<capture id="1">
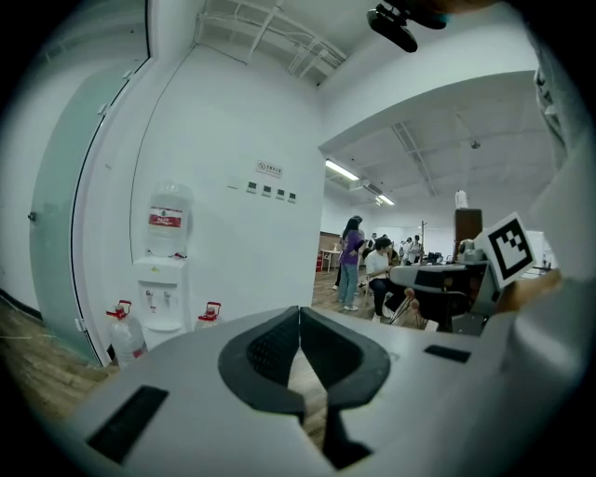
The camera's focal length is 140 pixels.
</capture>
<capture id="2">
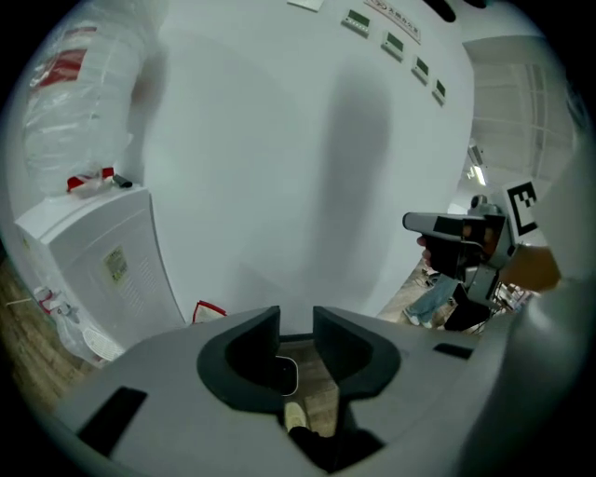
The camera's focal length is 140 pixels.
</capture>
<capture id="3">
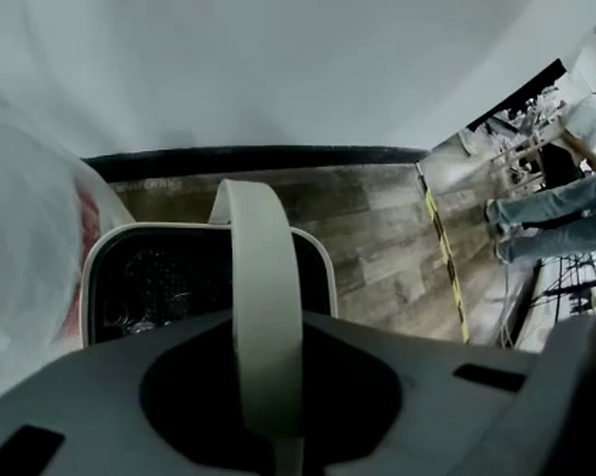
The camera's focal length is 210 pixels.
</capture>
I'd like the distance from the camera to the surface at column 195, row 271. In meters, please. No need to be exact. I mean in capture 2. Roughly 0.4 m from the viewpoint.
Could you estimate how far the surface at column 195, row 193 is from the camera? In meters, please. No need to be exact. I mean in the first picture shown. 0.9 m.
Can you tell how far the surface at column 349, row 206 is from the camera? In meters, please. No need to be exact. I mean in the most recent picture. Roughly 0.6 m.
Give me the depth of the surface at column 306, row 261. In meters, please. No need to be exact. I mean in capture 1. Around 1.5 m.
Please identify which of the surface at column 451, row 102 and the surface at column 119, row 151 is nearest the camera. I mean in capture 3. The surface at column 119, row 151 is closer.
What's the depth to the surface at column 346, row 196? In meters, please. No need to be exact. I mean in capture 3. It's roughly 0.6 m from the lens.
